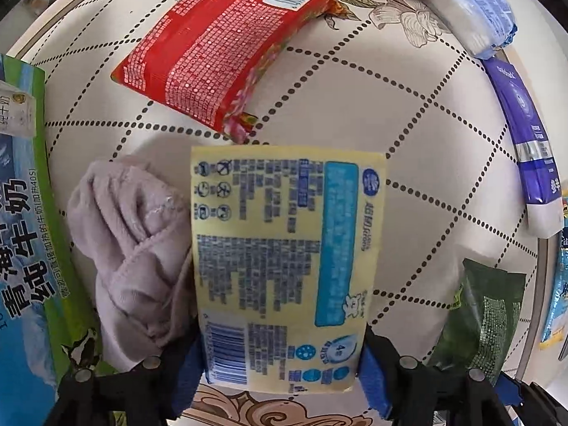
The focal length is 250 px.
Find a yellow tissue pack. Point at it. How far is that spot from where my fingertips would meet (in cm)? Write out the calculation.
Where the fingertips would meet: pixel (277, 312), depth ≈ 13.1 cm
Yellow tissue pack: pixel (276, 255), depth ≈ 7.9 cm
Forward = object depth − fingertip depth = 7.9 − 13.1 = -5.2 cm
Right of the fingertips ≈ 0.0 cm
Down from the fingertips ≈ -3.2 cm
Distance = √(forward² + right² + down²) = √((-5.2)² + 0.0² + (-3.2)²) = 6.1 cm
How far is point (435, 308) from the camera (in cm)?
10.5
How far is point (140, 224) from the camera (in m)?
0.090
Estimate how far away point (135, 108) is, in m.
0.085
